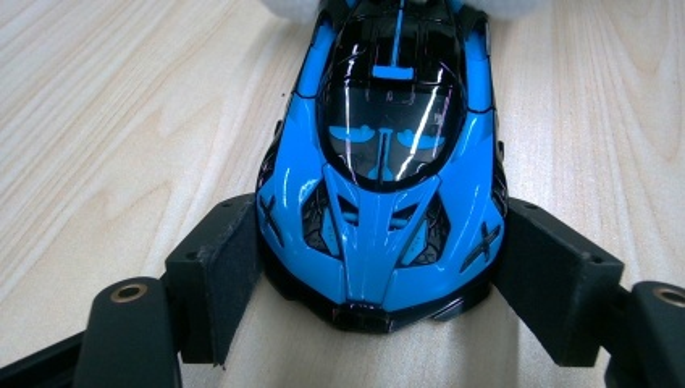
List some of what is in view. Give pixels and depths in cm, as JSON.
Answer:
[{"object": "blue toy car", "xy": [383, 162], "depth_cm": 8.4}]

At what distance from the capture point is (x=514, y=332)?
0.095 metres

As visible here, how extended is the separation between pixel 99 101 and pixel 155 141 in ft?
0.127

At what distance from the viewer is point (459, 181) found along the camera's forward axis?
0.268 feet

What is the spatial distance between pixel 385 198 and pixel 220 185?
6.8 cm

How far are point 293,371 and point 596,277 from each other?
7.4 cm

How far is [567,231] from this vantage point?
7.0 centimetres

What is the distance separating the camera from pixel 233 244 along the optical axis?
0.237 feet

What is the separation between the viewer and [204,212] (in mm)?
118

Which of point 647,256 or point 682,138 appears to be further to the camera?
point 682,138

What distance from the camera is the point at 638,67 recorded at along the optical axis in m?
0.143

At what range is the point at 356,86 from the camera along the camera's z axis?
0.091 metres

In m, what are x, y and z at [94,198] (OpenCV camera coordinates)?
(-0.088, 0.002, 0.123)

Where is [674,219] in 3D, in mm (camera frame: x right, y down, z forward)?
(105, 8, 109)

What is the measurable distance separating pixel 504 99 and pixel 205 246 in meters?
0.124

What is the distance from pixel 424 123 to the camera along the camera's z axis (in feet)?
0.286

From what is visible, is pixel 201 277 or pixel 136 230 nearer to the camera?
pixel 201 277

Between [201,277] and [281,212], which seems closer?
[201,277]
